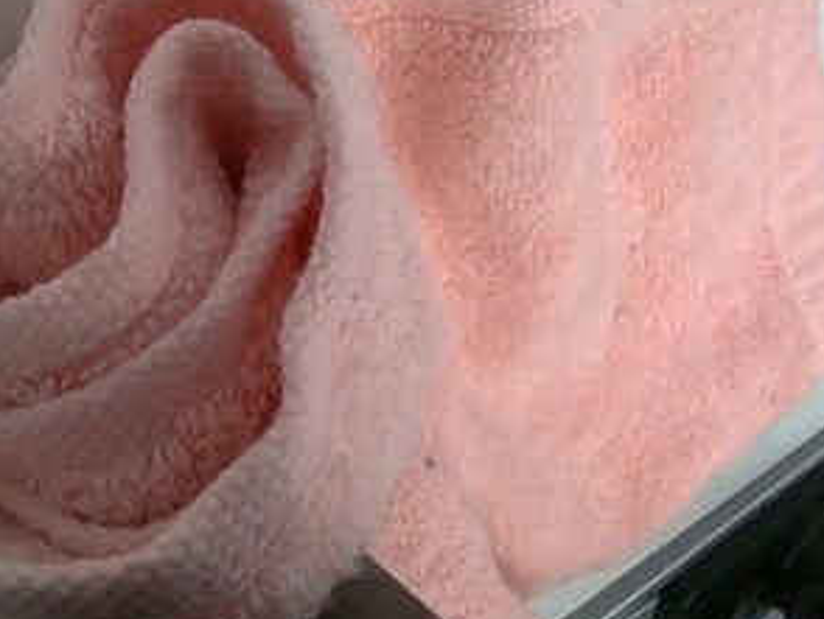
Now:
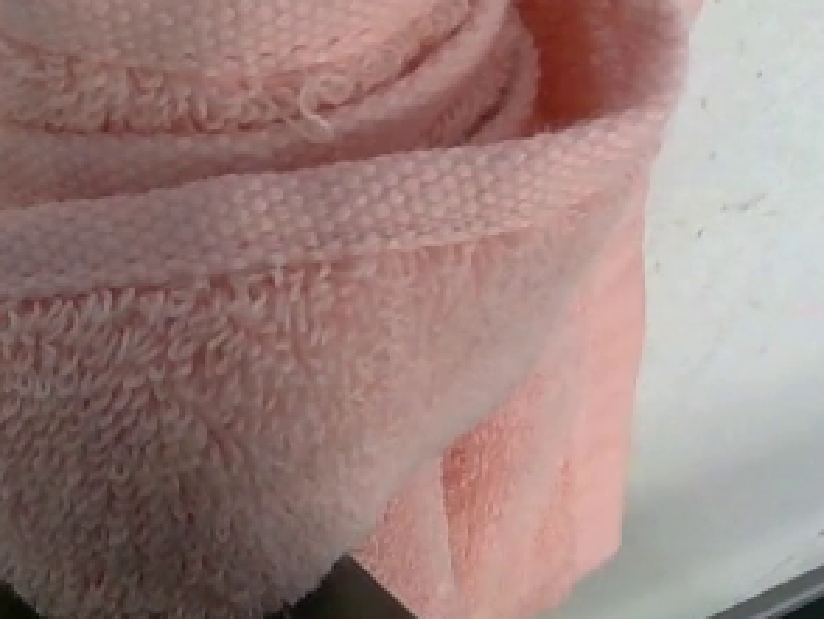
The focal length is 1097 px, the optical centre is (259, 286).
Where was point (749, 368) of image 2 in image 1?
hidden
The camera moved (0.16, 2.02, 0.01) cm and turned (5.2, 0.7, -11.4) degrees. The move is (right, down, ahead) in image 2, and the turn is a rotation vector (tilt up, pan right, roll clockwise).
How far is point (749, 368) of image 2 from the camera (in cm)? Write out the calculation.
Match in image 1: hidden, so can't triangulate
Depth by eye ≈ 32.1 cm
